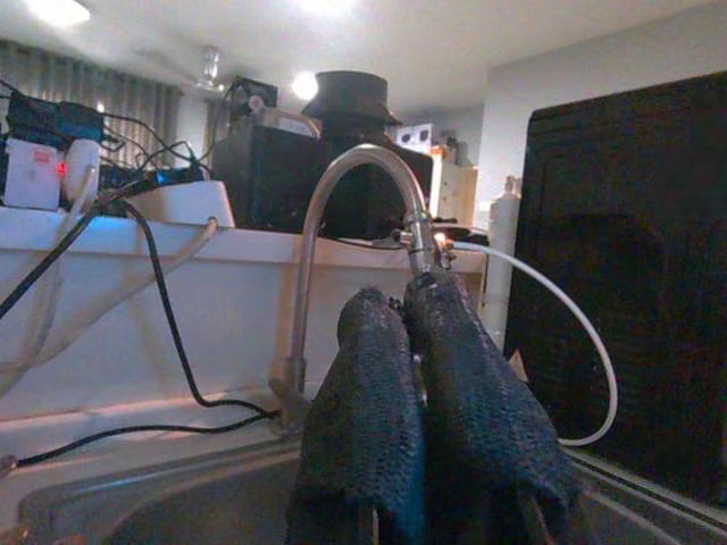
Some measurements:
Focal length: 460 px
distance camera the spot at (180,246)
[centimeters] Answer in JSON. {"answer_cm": 48.0}
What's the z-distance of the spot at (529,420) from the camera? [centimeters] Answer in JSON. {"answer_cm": 6.1}
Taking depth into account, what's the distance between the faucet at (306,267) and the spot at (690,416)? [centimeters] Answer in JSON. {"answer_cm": 45.5}
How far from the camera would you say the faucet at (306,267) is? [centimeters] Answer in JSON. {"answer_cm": 54.5}
